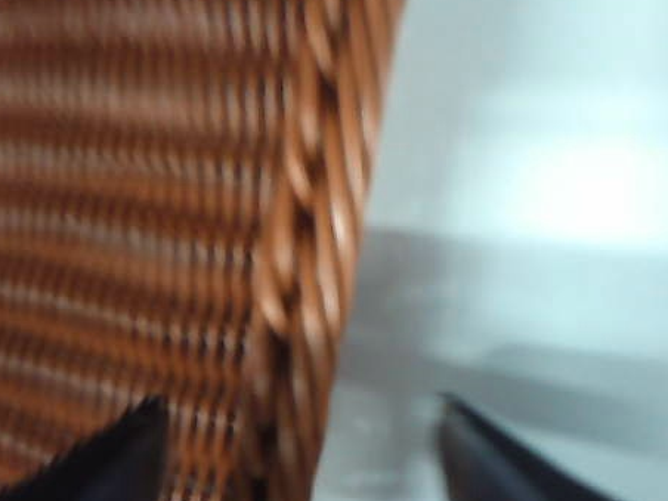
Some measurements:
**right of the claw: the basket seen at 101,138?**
no

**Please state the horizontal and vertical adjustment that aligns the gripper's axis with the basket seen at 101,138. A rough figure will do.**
Move 6 centimeters to the left and 4 centimeters up.

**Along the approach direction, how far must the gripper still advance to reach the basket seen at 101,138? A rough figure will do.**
About 10 centimeters along the axis.

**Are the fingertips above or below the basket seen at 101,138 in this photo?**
The fingertips appear below the basket seen at 101,138 in the photo.

